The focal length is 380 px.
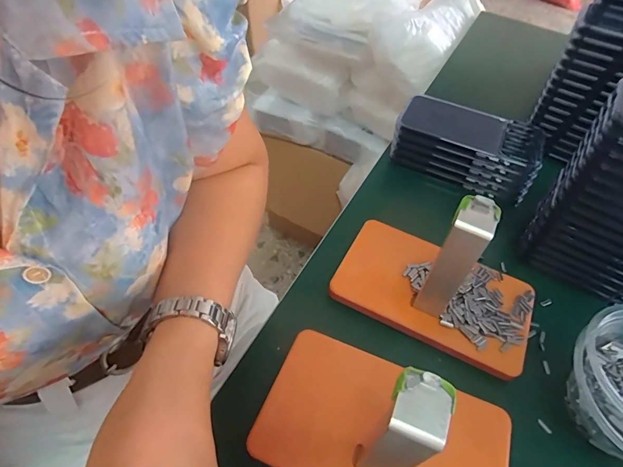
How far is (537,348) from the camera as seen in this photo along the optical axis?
0.320m

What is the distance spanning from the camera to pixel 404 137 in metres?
0.444

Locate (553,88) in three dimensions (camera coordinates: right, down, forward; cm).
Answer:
(28.1, -16.8, 42.7)

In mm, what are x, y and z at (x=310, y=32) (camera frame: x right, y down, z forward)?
(2, -399, 767)

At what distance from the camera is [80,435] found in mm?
391

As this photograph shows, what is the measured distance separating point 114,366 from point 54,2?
0.296 m

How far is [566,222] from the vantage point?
318 millimetres

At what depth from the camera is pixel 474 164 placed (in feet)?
1.355

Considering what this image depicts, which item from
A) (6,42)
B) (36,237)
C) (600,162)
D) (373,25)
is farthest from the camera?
(373,25)

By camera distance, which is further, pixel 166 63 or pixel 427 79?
pixel 427 79

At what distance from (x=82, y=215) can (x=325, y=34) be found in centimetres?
69.5

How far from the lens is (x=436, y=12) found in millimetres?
697

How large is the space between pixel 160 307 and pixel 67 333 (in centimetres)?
5.6

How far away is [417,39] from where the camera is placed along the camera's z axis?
25.42 inches

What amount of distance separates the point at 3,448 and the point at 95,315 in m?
0.271

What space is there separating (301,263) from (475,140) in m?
0.838

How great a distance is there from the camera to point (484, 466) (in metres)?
0.247

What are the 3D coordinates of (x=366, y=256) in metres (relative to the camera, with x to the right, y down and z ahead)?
(0.053, 0.022, 0.359)

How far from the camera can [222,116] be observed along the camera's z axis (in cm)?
25.7

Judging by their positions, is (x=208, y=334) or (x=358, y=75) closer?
(x=208, y=334)

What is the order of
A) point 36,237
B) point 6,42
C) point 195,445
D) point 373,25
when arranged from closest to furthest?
point 6,42
point 195,445
point 36,237
point 373,25

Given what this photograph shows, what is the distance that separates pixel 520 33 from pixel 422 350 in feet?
2.607
